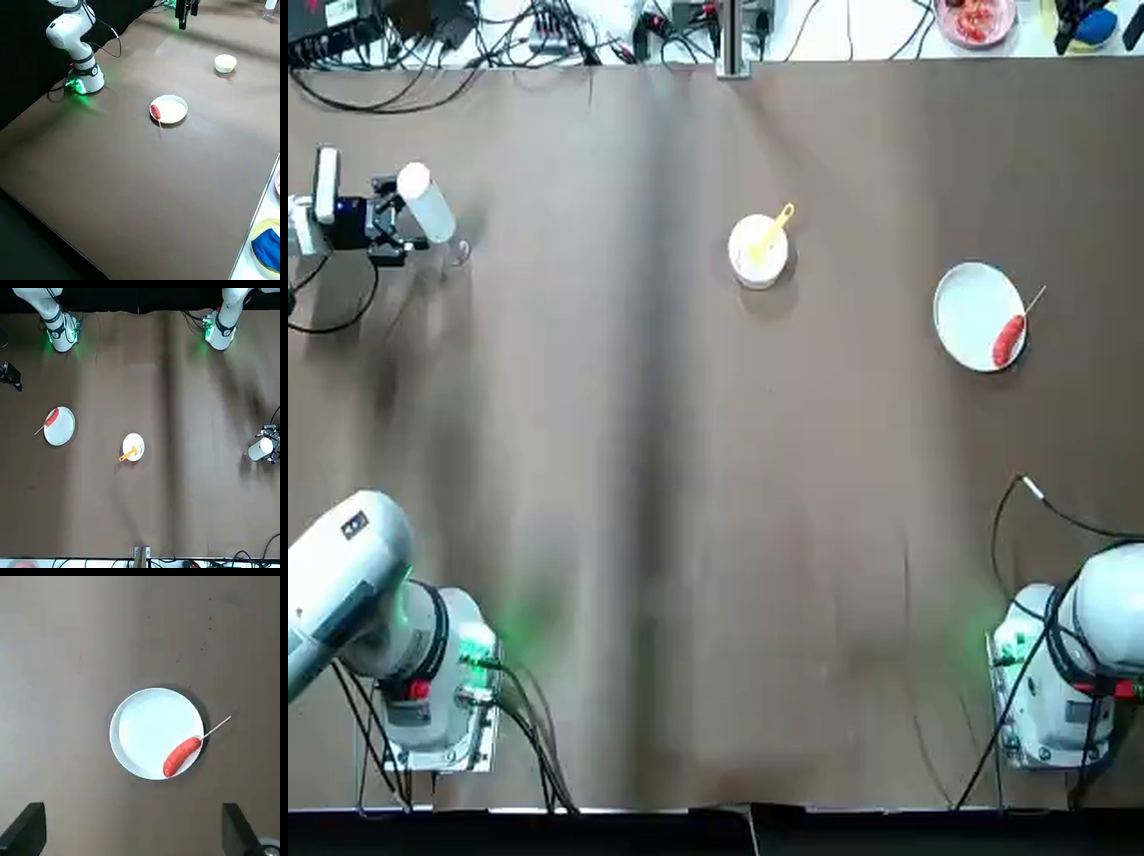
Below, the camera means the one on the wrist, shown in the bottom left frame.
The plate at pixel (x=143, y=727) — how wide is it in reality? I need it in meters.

0.187

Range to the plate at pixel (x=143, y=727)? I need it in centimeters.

59.7

